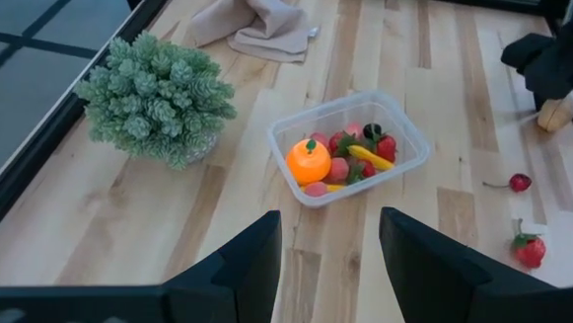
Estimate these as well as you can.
The point at 20,228 is at a depth of 364 mm.
The depth of the point at 366,56 exceeds that of the point at 541,184 by 134 mm.
Relative to the camera, the point at 306,209 sits at a depth of 381 mm.
